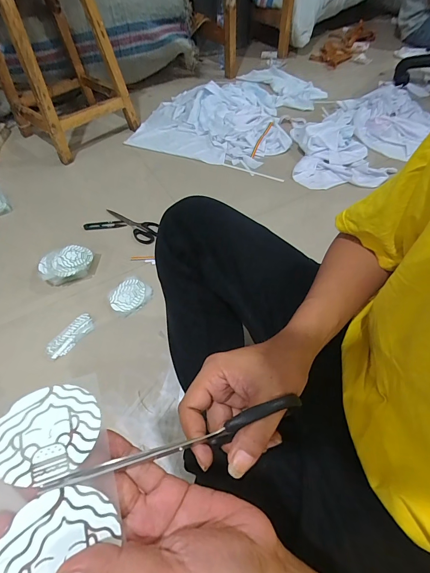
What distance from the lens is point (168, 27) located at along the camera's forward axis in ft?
3.74

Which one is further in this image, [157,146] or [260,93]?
[260,93]

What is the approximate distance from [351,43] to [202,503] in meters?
2.07

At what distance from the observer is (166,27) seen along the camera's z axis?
1.14 metres

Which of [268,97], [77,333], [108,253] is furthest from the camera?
[268,97]

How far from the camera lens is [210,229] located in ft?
1.53

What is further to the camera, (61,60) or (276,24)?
(276,24)

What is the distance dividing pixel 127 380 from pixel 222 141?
839 millimetres

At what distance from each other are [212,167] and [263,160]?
0.558 feet

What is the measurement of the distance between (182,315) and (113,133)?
0.92 m

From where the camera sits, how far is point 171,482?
23.4 centimetres

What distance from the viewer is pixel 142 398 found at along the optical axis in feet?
1.94

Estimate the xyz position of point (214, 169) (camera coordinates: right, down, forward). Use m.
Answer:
(-0.001, -0.376, 1.000)

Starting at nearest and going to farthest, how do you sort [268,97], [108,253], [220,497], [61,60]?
[220,497], [108,253], [61,60], [268,97]

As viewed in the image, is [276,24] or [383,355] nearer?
[383,355]

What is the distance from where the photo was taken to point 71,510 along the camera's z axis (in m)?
0.20

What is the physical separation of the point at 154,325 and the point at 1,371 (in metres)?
0.30

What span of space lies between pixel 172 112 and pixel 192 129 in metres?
0.16

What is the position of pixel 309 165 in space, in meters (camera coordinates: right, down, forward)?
(0.300, -0.384, 0.984)

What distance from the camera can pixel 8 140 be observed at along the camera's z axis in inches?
45.03

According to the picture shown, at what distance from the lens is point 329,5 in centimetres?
145.7

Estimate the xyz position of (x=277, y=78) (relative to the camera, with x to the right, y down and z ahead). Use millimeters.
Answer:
(272, -901, 1336)

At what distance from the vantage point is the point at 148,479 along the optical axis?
23.1 cm
